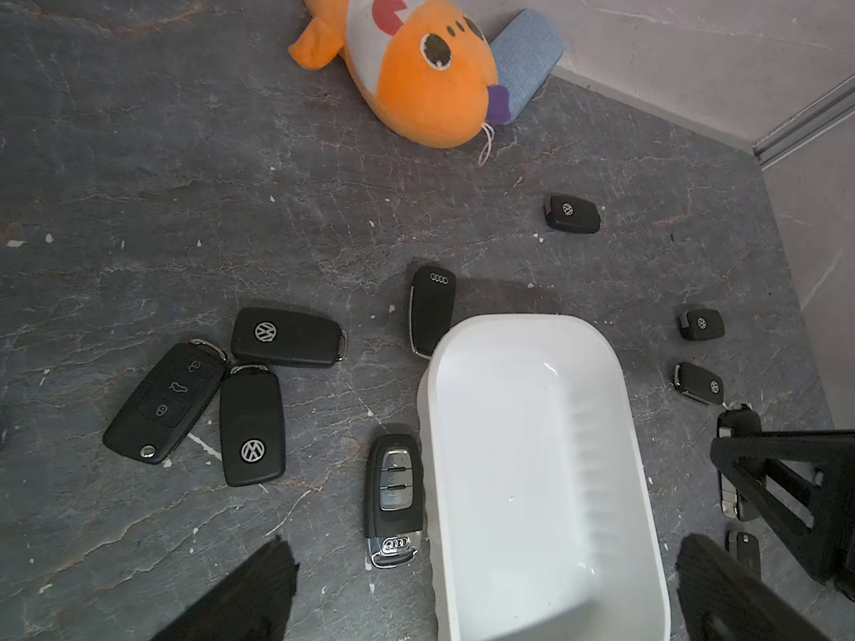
Prompt: To move the held key at (736,423) to the centre of the picture, should it be slid left or right?
Response: left

Prompt: Which edge of the photo, right or left, is the held key at (736,423) nearer to?
Response: right

